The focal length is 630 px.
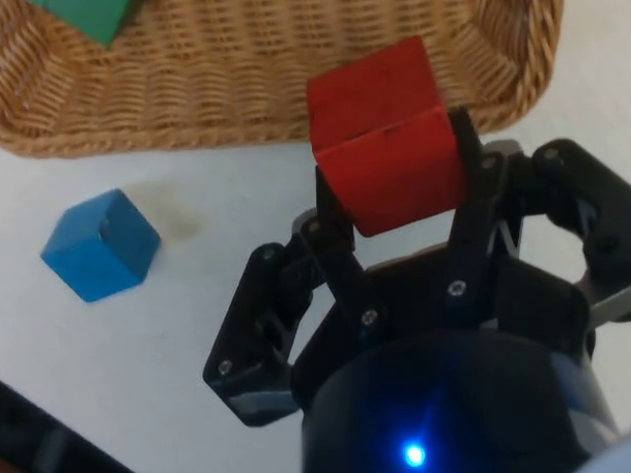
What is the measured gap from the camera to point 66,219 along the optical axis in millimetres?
437

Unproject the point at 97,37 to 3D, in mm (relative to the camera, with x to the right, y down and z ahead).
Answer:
(-101, -92, 296)

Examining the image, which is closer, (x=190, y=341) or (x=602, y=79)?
(x=602, y=79)

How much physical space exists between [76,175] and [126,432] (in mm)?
311

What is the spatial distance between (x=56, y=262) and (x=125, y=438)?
295 millimetres

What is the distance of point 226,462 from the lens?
65.9 centimetres

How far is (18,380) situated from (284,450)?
0.864 ft

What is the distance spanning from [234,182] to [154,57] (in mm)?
102

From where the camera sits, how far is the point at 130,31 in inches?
13.79

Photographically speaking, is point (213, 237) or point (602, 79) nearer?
point (602, 79)

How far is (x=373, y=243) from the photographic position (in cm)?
45.7

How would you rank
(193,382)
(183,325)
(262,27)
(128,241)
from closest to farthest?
1. (262,27)
2. (128,241)
3. (183,325)
4. (193,382)

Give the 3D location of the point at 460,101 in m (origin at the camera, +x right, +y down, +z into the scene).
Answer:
(0.073, -0.068, 0.319)

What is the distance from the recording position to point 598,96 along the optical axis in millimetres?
376

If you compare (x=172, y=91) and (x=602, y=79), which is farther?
(x=602, y=79)

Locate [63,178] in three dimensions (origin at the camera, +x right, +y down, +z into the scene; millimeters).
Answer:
(-172, -40, 433)

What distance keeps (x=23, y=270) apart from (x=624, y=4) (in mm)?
445

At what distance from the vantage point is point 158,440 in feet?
2.098

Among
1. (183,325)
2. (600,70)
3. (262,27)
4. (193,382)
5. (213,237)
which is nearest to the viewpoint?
(262,27)

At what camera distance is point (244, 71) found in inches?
13.70

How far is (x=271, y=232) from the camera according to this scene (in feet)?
1.495

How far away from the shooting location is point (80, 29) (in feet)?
0.964

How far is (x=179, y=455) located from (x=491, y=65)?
0.514m
